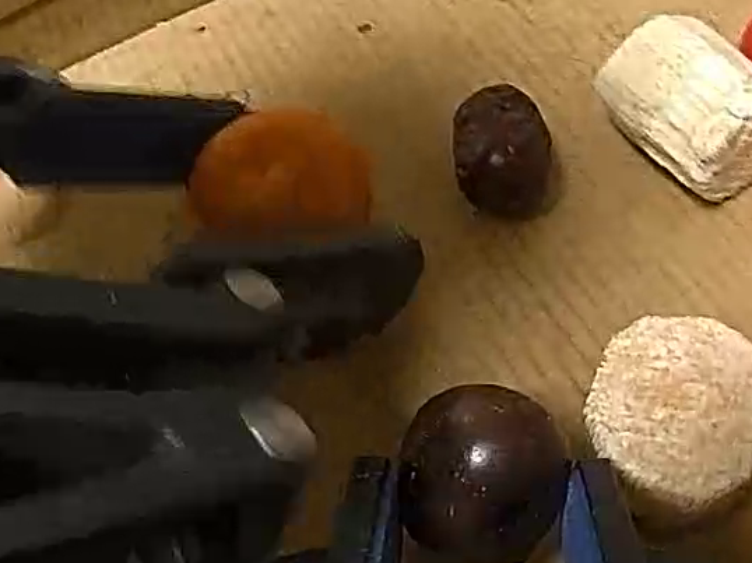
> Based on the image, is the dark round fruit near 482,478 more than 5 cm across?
nope
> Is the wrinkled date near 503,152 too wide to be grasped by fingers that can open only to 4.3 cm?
nope
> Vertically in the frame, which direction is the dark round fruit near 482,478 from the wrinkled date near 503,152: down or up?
down
